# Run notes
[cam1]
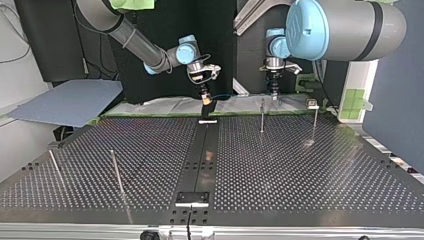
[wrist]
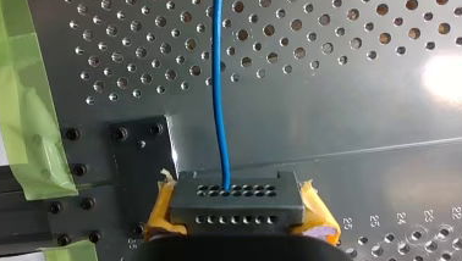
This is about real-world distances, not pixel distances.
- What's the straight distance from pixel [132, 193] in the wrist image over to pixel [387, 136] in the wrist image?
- 20.6 centimetres
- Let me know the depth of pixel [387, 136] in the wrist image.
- 27.5 centimetres
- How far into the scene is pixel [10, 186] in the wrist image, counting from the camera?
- 32.0 centimetres
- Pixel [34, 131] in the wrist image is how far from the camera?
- 30.7 centimetres
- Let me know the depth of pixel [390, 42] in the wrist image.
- 26.6 centimetres
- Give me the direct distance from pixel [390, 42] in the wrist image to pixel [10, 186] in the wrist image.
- 33.0 centimetres
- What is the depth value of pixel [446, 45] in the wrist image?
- 26.2 centimetres
